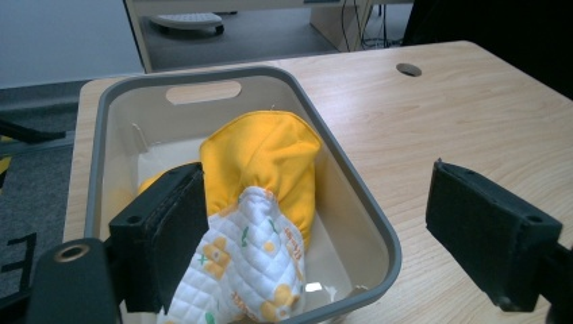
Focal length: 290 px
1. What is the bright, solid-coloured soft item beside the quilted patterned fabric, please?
A piece of yellow fabric.
2. Please tell me whether the quilted cloth @ 250,269 or the bin @ 352,176 is farther from the camera.
the bin
3. Is the spot at 157,281 nearer the camera than the spot at 88,128 is? (Y/N)
Y
4. What distance separates the spot at 352,128 from the quilted cloth @ 250,269, in centimetres?
roughly 28.1 centimeters
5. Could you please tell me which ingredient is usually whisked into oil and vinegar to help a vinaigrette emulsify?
Mustard.
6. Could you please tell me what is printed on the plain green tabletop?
The tabletop is light wood-coloured, not green, and has no print.
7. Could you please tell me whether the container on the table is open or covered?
The container is open at the top.
8. What's the range from the camera to the spot at 56,61, in centimetres?
roughly 122.1 centimeters
